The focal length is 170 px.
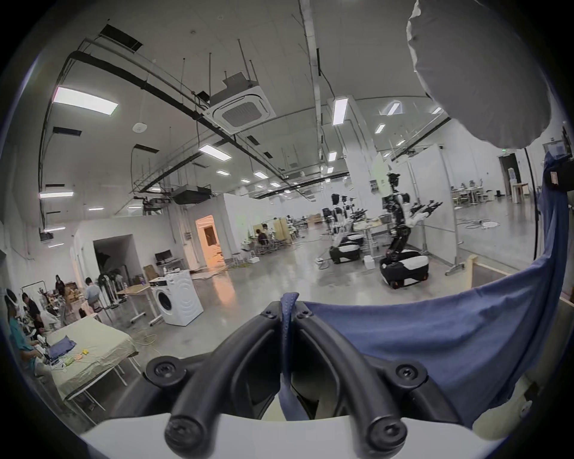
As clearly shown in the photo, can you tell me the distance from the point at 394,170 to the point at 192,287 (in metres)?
4.694

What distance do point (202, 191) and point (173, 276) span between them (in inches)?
193.87

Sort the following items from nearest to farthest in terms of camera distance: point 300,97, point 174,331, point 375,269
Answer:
point 174,331 < point 375,269 < point 300,97

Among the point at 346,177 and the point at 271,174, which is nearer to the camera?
the point at 346,177

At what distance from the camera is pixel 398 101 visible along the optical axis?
4678 millimetres

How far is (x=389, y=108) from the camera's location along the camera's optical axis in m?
4.979

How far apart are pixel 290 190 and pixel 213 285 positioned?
5165mm

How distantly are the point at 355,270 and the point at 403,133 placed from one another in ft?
23.205

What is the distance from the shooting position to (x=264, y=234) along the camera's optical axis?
7.026 m

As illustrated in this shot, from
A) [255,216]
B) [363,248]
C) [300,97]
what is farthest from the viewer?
[255,216]

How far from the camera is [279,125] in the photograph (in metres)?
5.862

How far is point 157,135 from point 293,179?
598.2 centimetres

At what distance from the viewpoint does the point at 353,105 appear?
4.833 meters

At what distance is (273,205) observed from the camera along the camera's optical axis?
767.9 centimetres

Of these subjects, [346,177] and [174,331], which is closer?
[174,331]

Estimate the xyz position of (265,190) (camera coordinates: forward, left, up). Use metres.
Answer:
(7.641, 1.020, 1.835)

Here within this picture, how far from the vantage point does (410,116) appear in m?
5.046

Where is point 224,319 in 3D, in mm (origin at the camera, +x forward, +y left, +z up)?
(2388, 1020, -1441)

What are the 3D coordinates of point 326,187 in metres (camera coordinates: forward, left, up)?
(7.084, -1.678, 1.841)

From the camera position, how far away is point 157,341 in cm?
173.3

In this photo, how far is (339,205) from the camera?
4169mm

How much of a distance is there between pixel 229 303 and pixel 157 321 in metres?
1.595

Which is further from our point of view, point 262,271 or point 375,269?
point 262,271
